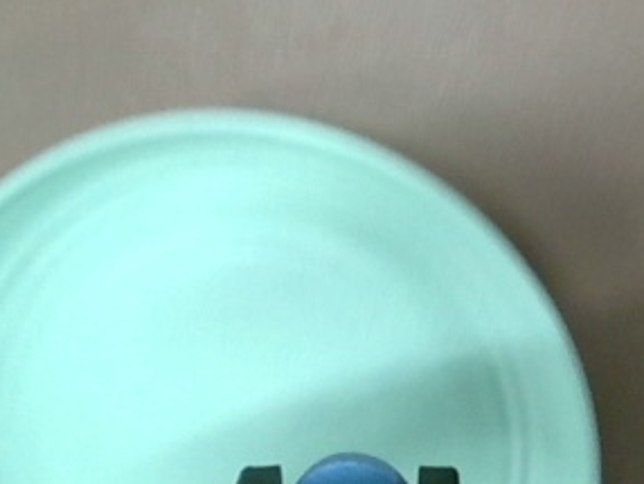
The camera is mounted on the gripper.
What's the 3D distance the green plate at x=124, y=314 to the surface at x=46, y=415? 1.6 inches or so.
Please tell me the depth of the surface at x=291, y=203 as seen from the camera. The surface at x=291, y=203 sits about 9.5 inches away.
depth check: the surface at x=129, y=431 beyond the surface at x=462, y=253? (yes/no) Yes.
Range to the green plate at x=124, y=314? Around 10.2 inches.
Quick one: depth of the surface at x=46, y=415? Roughly 10.5 inches.
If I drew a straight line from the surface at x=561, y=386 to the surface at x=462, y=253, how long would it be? My estimate is 1.7 inches.
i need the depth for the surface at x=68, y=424 Looks like 10.5 inches.
